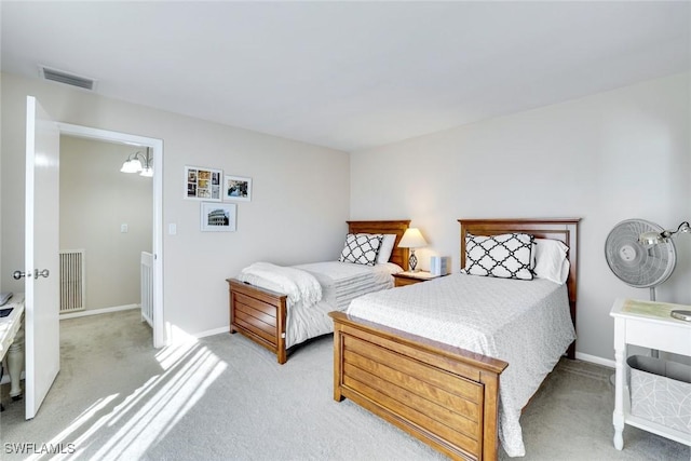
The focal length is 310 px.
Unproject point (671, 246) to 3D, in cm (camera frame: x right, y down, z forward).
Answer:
(222, 11, 212)

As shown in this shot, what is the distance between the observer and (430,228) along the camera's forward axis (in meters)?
3.85

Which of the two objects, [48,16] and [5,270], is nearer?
[48,16]

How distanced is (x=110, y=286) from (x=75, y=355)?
1.67m

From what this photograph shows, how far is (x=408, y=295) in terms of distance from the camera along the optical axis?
218 cm

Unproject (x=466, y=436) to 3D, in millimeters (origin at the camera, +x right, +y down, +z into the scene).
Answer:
(579, 983, 1482)

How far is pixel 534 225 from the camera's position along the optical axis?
295cm

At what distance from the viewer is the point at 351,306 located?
2.11 meters

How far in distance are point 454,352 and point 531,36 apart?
187 centimetres

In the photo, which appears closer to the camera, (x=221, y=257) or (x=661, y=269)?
(x=661, y=269)

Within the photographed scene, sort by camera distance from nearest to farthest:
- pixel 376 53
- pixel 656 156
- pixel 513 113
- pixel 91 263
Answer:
pixel 376 53
pixel 656 156
pixel 513 113
pixel 91 263

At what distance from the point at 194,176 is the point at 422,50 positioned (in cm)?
251

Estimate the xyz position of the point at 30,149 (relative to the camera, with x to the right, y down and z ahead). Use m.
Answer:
(-1.91, -0.49, 1.88)

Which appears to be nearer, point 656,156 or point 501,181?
point 656,156

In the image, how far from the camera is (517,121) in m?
3.12

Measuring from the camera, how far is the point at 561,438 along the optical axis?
69.5 inches

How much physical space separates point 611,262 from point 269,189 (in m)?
3.43

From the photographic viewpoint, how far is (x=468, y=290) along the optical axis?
2.34 m

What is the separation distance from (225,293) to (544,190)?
137 inches

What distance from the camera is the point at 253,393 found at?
2.22m

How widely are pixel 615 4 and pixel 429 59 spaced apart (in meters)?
0.97

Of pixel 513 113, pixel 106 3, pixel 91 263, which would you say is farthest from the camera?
pixel 91 263

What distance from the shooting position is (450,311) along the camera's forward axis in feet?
5.86
